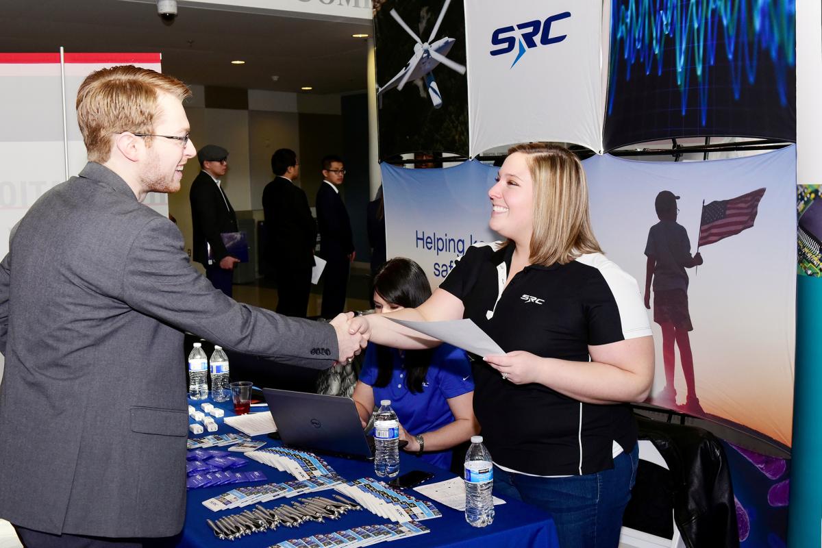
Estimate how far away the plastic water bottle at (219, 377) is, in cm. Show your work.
Endpoints: (218, 345), (220, 402)
Actual size ~ 23.6 cm
Size in the image = sqrt((220 - 218)**2 + (402 - 345)**2) = 57 px
Focal length ~ 800 px
Depth = focal length * actual size / size in the image = 800 * 23.6 / 57 = 331.2 cm
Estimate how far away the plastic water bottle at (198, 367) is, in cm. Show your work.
Endpoints: (197, 342), (198, 399)
Actual size ~ 24.2 cm
Size in the image = sqrt((198 - 197)**2 + (399 - 342)**2) = 57 px
Depth = focal length * actual size / size in the image = 800 * 24.2 / 57 = 339.6 cm
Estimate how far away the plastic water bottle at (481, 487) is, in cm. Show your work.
Endpoints: (477, 435), (480, 527)
Actual size ~ 21.8 cm
Size in the image = sqrt((480 - 477)**2 + (527 - 435)**2) = 92 px
Depth = focal length * actual size / size in the image = 800 * 21.8 / 92 = 189.6 cm
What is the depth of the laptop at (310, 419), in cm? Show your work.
Endpoints: (263, 389), (372, 457)
Actual size ~ 37.3 cm
Size in the image = sqrt((372 - 263)**2 + (457 - 389)**2) = 128 px
Depth = focal length * actual size / size in the image = 800 * 37.3 / 128 = 233.1 cm
